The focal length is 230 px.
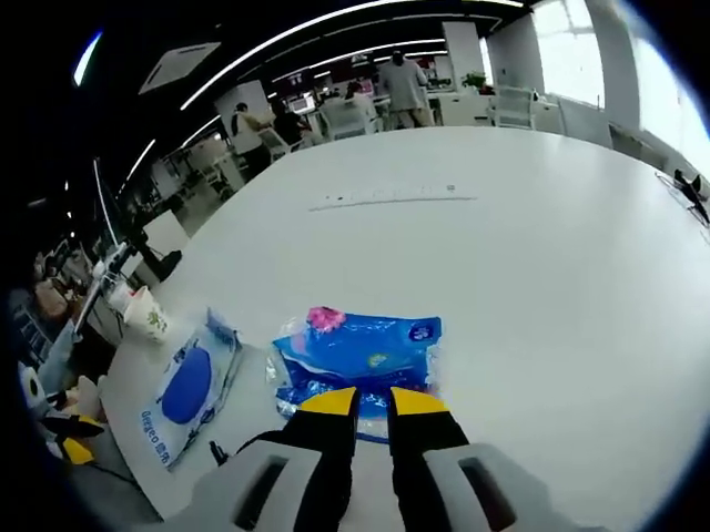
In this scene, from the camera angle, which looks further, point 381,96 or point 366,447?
point 381,96

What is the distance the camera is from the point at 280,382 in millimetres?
173

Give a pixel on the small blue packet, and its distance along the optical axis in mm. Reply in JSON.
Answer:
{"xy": [359, 357], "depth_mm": 181}

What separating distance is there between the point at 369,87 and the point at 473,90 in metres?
1.382

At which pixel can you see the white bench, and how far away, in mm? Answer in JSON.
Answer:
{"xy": [533, 256], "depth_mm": 222}

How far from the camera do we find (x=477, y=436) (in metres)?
0.125

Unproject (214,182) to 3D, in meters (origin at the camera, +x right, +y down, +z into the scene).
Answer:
(-2.791, -1.751, 3.369)

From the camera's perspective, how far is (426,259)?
25.9 cm

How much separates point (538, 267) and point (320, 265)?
0.265m

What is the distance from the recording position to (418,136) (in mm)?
649

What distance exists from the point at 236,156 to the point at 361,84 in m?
2.169

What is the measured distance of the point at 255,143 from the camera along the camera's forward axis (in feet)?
8.175

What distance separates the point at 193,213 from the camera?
10.877 feet

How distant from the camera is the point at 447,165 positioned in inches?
17.16

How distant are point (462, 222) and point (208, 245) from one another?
0.540 metres

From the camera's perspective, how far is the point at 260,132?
2.161m

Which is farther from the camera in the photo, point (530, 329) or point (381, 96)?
point (381, 96)

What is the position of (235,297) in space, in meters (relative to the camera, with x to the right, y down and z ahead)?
(-0.188, 0.028, 0.297)

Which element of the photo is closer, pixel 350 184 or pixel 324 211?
pixel 324 211
